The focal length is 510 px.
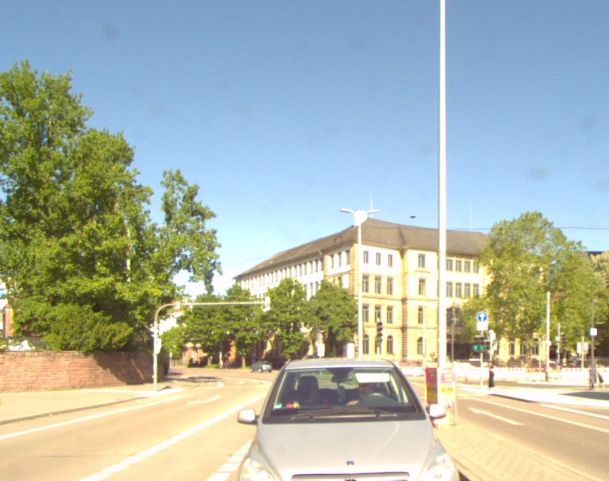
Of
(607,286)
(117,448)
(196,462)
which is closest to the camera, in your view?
(196,462)

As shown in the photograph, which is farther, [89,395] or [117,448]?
[89,395]

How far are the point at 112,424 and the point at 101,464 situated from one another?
6.59 m

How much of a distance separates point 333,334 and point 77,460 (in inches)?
2431

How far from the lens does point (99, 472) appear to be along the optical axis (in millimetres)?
7743

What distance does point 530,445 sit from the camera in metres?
9.08

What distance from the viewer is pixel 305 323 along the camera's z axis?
2773 inches

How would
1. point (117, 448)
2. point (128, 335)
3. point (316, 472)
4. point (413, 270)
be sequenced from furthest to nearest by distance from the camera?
1. point (413, 270)
2. point (128, 335)
3. point (117, 448)
4. point (316, 472)

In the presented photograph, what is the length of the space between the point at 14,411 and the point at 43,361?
11.8 meters

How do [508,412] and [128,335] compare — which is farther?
[128,335]

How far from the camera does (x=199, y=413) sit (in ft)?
56.0

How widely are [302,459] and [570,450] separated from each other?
7252 millimetres

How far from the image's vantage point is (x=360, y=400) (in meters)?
5.19

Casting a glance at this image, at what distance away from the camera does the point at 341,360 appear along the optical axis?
76.5 meters

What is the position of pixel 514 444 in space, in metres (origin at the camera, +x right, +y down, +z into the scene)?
(4.16, 3.91, 9.29)

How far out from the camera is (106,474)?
7653 millimetres

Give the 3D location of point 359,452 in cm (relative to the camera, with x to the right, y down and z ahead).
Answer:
(44, 163, 375)

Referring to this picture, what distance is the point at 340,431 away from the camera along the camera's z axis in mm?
4174

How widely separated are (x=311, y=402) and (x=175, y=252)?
31928mm

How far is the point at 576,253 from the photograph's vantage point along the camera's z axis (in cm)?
6005

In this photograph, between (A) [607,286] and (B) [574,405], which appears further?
(A) [607,286]

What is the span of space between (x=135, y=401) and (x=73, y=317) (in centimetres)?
967

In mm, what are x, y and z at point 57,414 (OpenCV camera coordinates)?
(-8392, 5887, 17019)
